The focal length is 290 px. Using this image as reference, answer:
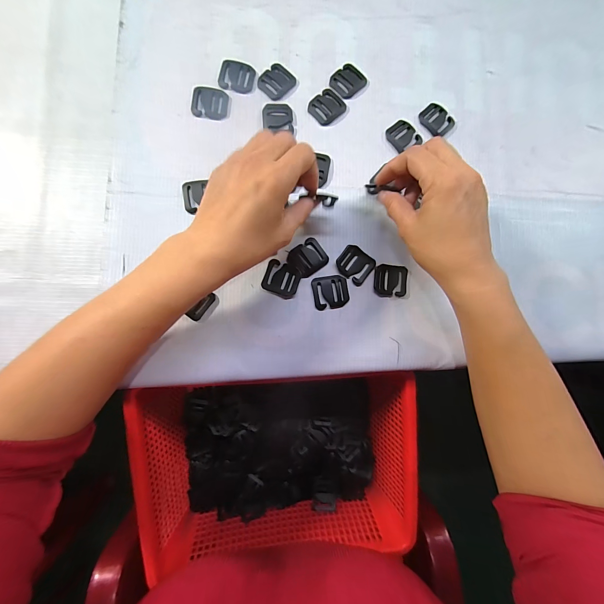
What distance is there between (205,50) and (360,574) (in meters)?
0.479

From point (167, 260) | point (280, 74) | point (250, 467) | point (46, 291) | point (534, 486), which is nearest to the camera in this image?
point (167, 260)

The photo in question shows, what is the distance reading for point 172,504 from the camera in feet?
1.151

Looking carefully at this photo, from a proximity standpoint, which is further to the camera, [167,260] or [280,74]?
[280,74]

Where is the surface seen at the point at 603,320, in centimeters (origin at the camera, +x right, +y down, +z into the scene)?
(32.4, 1.9, 31.0)

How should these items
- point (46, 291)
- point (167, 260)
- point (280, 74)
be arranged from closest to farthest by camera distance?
point (167, 260), point (46, 291), point (280, 74)

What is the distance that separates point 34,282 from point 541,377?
1.420ft

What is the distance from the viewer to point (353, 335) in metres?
0.282

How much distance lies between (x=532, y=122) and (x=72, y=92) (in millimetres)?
491

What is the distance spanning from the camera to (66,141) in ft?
0.924

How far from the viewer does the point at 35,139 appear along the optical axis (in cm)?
28.2

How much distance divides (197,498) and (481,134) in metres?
0.564

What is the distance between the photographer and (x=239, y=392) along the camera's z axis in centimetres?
37.8

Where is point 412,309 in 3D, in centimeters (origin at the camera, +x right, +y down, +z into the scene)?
(11.1, 0.8, 29.0)

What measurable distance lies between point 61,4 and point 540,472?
2.021 feet

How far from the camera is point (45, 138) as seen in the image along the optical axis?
282 mm

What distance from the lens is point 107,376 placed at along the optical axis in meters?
0.207

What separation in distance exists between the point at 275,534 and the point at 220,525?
7.2 cm

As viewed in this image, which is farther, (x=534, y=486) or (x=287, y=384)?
(x=287, y=384)

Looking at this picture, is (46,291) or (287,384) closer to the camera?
(46,291)

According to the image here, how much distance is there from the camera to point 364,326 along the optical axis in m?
0.284

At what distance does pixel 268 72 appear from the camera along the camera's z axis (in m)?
0.303

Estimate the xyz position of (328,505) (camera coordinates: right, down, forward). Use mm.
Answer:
(34, 268, 378)
